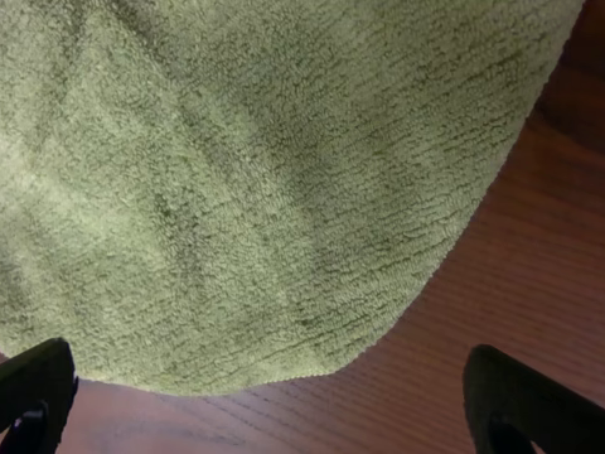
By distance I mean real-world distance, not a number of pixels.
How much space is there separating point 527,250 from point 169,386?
162 millimetres

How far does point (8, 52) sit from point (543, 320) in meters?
0.231

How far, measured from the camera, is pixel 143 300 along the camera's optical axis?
174 millimetres

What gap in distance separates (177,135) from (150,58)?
2.8 centimetres

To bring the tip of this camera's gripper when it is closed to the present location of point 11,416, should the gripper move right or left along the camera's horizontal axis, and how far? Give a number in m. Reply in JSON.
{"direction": "left", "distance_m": 0.044}

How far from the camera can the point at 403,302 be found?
15.6 cm

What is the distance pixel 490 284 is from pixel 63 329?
19.0 centimetres

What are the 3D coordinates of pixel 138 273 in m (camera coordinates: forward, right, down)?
(0.171, -0.071, 0.020)

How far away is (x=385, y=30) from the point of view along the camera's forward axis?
138 millimetres

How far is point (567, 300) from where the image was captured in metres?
0.163

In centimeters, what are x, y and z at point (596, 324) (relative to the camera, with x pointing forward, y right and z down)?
(16.4, 11.1, 3.7)

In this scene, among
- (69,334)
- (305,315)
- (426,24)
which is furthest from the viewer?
(69,334)

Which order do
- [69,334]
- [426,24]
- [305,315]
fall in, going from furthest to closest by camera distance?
[69,334]
[305,315]
[426,24]

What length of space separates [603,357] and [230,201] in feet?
0.512

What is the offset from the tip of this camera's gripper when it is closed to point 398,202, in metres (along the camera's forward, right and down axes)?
(0.053, 0.043, -0.043)

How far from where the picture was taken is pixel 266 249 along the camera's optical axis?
0.526 feet

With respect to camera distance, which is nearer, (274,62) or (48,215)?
(274,62)

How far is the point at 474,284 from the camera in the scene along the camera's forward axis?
0.167 meters

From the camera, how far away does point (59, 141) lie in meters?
0.154

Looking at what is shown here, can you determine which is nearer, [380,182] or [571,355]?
[380,182]

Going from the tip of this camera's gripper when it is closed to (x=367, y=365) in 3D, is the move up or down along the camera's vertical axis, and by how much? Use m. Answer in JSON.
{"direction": "down", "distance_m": 0.026}

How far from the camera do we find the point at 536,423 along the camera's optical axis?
2.93 inches

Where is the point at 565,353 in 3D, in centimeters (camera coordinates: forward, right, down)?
(16.9, 10.2, 5.0)

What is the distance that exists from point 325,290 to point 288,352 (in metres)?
0.030

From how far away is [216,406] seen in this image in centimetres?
20.3

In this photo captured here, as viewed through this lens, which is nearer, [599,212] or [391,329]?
[599,212]

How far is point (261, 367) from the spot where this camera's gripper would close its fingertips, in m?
0.080
